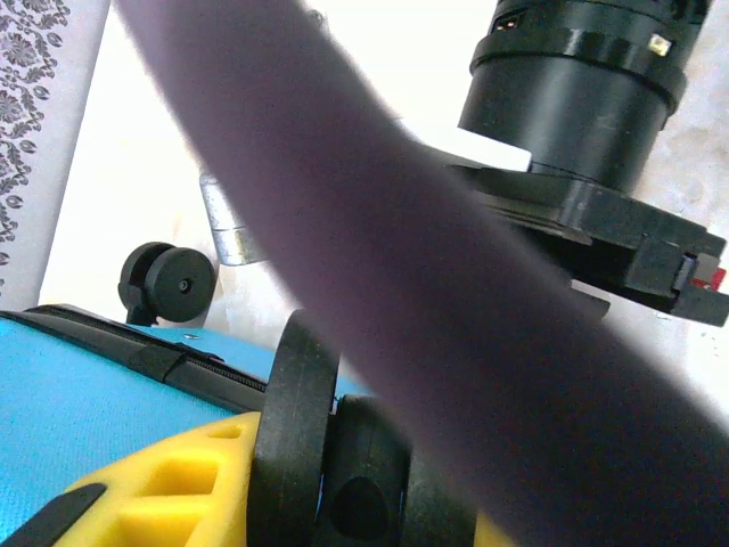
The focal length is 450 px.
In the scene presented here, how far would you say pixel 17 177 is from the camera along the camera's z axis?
0.456 meters

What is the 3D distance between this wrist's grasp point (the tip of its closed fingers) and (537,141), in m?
0.087

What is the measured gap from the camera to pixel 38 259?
1.573 ft

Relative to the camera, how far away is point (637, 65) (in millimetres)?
110

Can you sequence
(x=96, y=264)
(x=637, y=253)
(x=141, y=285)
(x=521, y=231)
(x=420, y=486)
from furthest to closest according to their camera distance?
(x=96, y=264) → (x=141, y=285) → (x=521, y=231) → (x=637, y=253) → (x=420, y=486)

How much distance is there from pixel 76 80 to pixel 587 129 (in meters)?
0.561

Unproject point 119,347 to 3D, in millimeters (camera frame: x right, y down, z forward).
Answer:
(-105, 31, 197)

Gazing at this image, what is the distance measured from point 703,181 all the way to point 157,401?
0.272m

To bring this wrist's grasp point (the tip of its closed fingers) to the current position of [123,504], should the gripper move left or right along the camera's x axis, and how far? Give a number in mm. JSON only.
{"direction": "left", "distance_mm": 33}

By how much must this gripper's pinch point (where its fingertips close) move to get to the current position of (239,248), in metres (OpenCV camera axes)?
(-0.028, -0.041, 0.010)

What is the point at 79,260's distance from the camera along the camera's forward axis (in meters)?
0.456

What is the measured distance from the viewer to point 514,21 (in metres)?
0.124

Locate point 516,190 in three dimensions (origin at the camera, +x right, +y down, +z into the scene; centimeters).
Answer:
(3.7, -2.0, 10.3)

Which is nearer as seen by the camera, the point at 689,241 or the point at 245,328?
the point at 689,241

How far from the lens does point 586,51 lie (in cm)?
11.1

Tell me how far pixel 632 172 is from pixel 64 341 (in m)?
0.233

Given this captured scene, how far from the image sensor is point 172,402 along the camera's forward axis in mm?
167

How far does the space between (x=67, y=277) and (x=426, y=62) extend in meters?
0.409

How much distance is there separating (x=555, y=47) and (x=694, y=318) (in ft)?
0.255

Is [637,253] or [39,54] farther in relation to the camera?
[39,54]

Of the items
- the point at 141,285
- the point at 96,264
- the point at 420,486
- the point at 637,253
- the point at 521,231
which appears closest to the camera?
the point at 420,486

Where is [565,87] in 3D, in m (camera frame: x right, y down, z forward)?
(0.053, -0.049, 0.114)

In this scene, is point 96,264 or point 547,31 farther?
point 96,264

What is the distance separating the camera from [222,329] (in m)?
0.354

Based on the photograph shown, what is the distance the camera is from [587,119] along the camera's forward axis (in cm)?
11.4

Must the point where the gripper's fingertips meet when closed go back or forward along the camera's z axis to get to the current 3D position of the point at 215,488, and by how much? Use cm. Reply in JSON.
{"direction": "back", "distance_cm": 3.1}

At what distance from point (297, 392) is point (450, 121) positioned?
0.257m
